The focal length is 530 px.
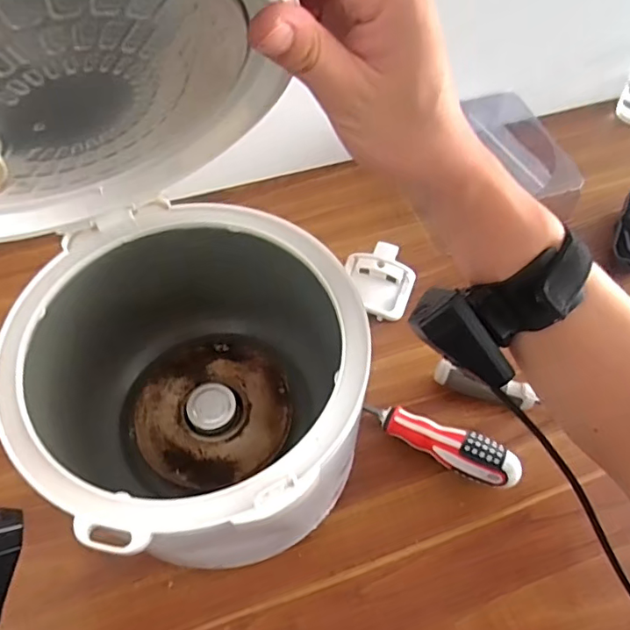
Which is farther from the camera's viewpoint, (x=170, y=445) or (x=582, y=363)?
(x=170, y=445)

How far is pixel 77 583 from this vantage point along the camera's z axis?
38.7 cm

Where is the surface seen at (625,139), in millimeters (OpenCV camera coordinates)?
(425, -239, 731)

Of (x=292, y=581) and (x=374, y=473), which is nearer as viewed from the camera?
(x=292, y=581)

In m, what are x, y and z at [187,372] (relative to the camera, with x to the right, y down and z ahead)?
(-0.095, 0.044, 0.397)

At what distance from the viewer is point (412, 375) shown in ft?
1.58

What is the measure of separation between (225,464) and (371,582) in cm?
14.8

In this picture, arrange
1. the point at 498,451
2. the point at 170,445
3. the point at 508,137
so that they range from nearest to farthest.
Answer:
the point at 170,445
the point at 498,451
the point at 508,137

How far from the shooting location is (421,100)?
0.796ft

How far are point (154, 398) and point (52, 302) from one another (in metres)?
0.10

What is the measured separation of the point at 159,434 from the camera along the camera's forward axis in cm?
37.2

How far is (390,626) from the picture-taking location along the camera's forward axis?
37.0 cm

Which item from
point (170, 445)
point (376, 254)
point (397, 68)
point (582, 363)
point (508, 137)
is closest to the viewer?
point (397, 68)

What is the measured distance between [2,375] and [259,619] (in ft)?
0.80

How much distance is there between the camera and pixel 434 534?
40.2cm

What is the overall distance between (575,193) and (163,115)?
0.46m

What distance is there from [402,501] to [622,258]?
1.127 feet

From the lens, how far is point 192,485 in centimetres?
35.4

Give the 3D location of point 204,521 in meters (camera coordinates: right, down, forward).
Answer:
(-0.053, 0.100, 0.248)

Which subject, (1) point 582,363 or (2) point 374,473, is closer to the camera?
(1) point 582,363

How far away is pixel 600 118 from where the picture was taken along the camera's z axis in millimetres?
744

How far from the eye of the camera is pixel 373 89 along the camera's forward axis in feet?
0.79

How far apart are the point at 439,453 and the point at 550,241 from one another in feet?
0.68
